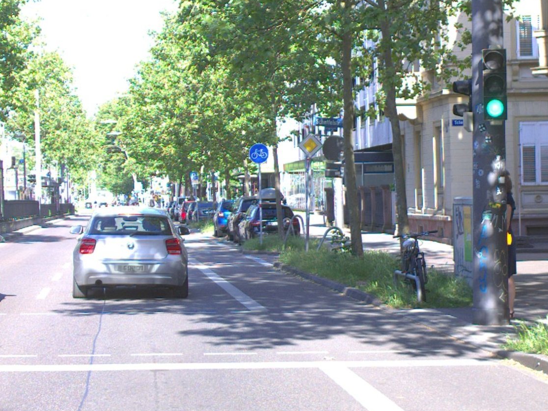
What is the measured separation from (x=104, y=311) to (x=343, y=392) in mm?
11118

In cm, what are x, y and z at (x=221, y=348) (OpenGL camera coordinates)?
(-55, -149, -1762)

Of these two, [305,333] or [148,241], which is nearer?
[305,333]

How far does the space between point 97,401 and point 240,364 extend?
326cm

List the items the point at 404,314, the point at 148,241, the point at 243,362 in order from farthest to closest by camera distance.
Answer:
the point at 148,241 → the point at 404,314 → the point at 243,362

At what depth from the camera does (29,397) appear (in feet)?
43.1

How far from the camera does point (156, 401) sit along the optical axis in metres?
13.0

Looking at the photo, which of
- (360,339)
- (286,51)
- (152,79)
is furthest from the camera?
(152,79)

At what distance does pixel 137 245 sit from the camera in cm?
2475

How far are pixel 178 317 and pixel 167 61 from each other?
52937 millimetres

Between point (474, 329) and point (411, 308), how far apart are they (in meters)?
3.48

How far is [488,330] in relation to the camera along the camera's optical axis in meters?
19.3

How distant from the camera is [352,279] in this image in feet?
103

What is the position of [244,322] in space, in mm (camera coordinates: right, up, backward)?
(-380, -1488, -21510)

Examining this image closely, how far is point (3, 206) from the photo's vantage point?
64.0m

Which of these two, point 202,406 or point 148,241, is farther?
point 148,241

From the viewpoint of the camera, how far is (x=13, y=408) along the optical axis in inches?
488

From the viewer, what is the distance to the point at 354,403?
12686 millimetres

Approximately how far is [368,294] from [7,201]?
4068 centimetres

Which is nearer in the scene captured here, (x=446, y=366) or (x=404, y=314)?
(x=446, y=366)

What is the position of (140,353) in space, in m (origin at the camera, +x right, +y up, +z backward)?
(-1.35, -1.48, -17.00)

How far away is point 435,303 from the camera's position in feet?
76.0

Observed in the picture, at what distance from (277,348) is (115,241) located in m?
7.83
